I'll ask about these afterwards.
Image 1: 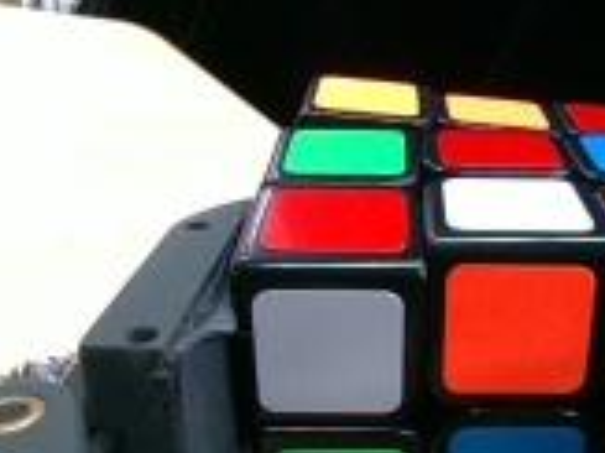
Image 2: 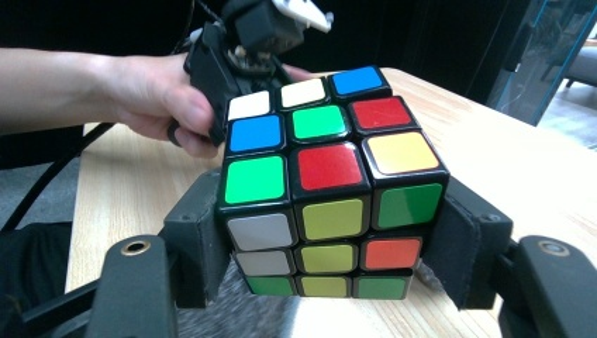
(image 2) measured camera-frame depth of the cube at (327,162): 0.079 m
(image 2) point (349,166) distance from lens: 0.077 m
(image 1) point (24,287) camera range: 0.327 m
